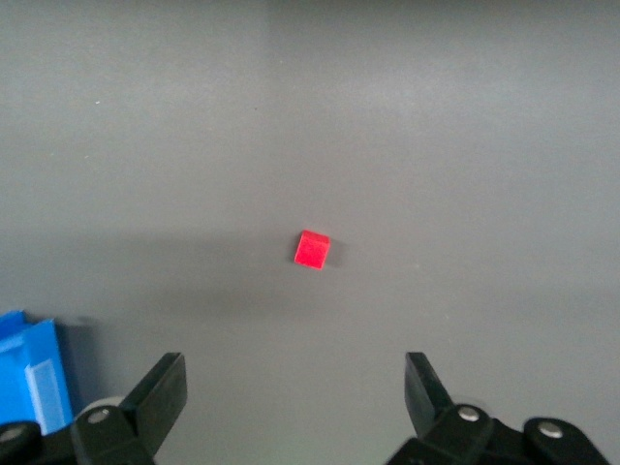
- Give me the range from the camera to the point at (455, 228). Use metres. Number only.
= 0.488
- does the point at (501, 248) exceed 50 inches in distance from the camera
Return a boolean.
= False
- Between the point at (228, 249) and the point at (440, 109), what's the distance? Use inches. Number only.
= 12.7
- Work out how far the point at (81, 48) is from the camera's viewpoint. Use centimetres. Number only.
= 44.9
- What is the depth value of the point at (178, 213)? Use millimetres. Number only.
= 494
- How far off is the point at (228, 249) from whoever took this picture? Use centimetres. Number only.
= 50.4
